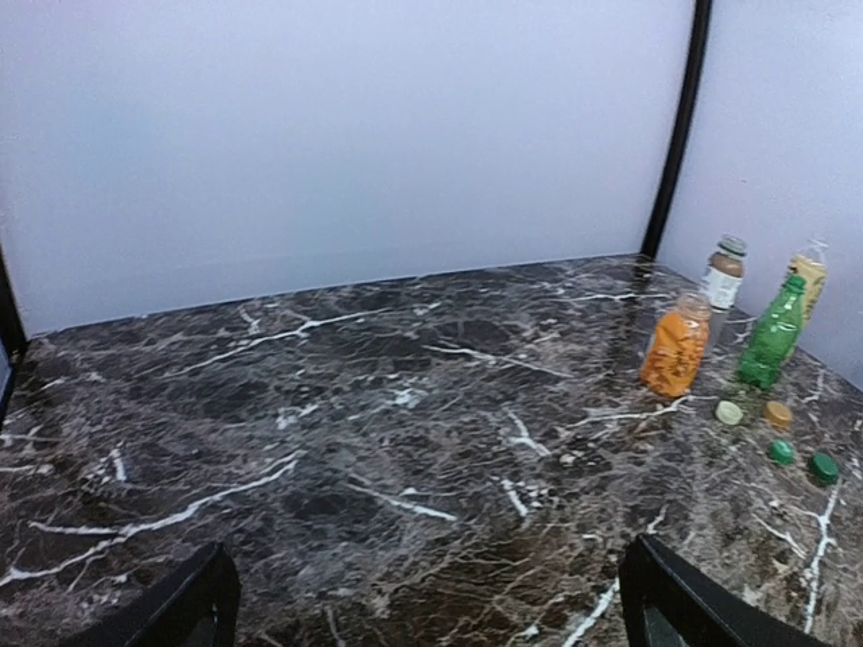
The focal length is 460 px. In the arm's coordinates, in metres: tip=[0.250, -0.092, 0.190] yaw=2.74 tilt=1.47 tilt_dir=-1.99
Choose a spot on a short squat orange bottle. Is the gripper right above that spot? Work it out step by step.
Short squat orange bottle: at (678, 343)
Going straight down, the gripper lands: below the image
Gap right in the image ~ 0.289 m
Gap up in the image ~ 0.324 m
Image right, in the arm's axes = (cos(yaw), sin(yaw)) = (cos(2.74), sin(2.74)) = (-0.920, 0.391)
Image up, in the arm's axes = (-sin(yaw), cos(yaw)) = (-0.391, -0.920)
Move = gap right * image right + gap up * image up = 0.289 * (-0.920, 0.391) + 0.324 * (-0.391, -0.920) = (-0.393, -0.185) m
New position = tip + move = (0.250, -0.092) + (-0.393, -0.185) = (-0.143, -0.277) m
Length of the move = sqrt((-0.393)**2 + (-0.185)**2) = 0.434 m
Lined up (within 0.02 m)? 0.434 >= 0.02, so no
